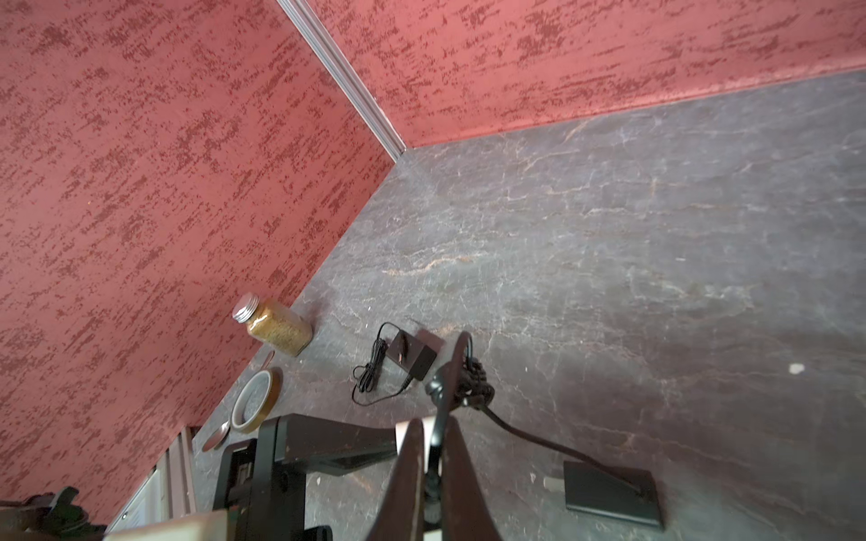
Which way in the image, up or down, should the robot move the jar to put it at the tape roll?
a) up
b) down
b
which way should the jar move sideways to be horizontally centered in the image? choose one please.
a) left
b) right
b
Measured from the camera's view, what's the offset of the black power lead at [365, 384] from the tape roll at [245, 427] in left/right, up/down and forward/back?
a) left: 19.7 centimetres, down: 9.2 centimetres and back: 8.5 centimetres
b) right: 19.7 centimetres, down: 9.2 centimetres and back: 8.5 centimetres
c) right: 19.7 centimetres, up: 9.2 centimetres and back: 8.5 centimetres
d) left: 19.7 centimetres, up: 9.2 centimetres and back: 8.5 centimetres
c
